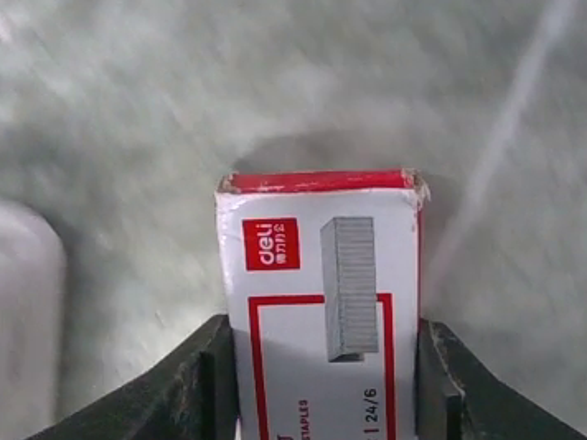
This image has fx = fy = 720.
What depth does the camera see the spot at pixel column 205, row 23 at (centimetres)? ~14.2 centimeters
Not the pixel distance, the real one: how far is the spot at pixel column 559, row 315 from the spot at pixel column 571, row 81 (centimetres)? ~4.8 centimeters
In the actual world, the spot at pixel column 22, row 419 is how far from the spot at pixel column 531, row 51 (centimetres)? ~12.5 centimeters
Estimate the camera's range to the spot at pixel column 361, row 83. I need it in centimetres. ~14.0 centimeters
